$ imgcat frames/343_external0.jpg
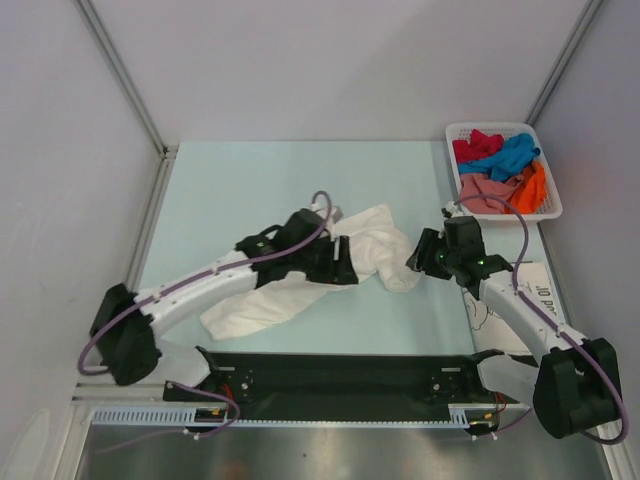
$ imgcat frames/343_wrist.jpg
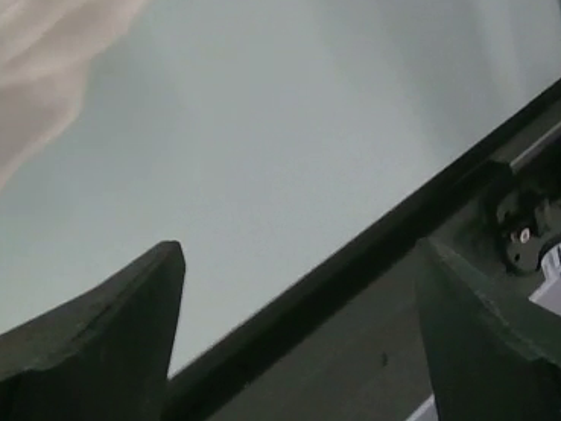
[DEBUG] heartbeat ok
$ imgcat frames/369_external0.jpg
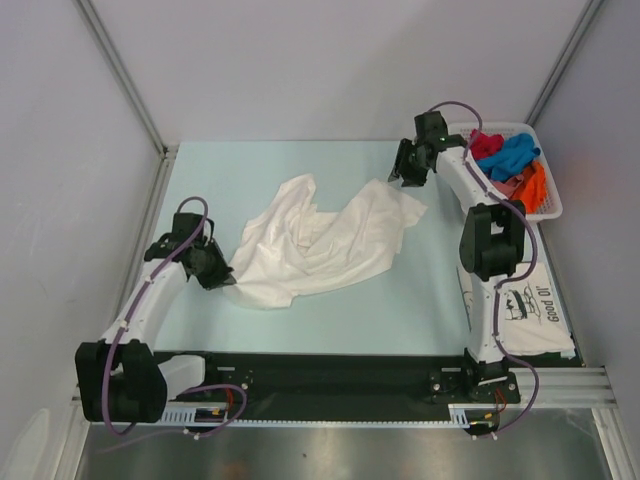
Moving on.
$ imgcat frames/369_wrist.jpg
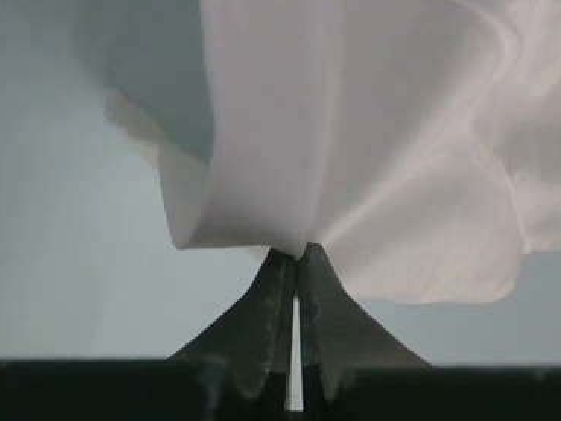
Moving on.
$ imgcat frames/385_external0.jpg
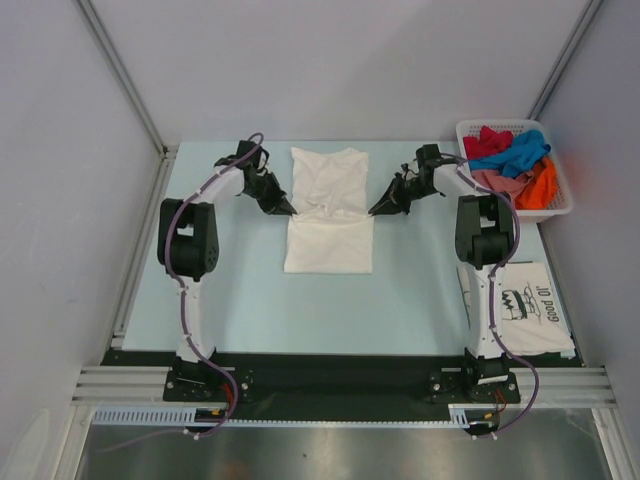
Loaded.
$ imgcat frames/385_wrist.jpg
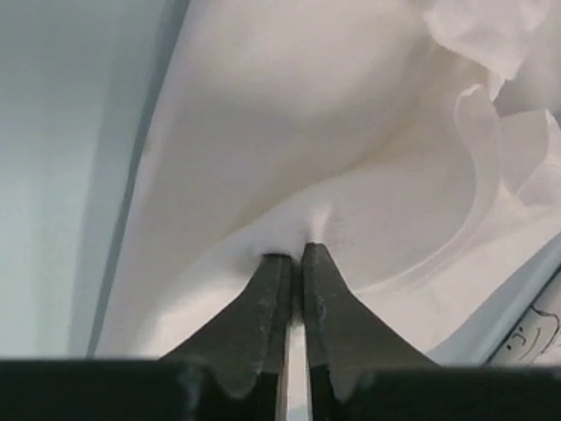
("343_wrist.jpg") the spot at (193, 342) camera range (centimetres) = 32.3
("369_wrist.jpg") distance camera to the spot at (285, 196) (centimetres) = 17.3
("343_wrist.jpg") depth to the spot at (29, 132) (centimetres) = 25.2
